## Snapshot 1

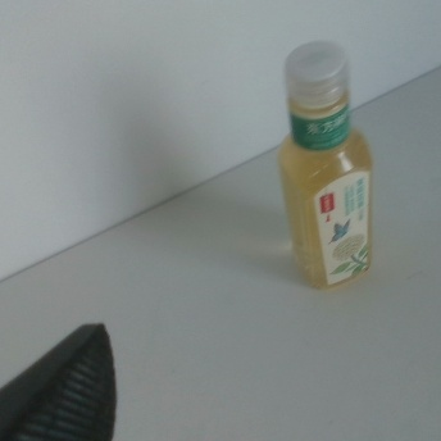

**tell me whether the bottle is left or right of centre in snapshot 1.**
right

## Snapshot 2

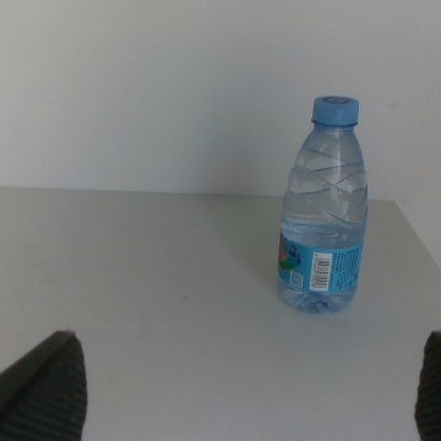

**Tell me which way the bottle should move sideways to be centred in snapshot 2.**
left

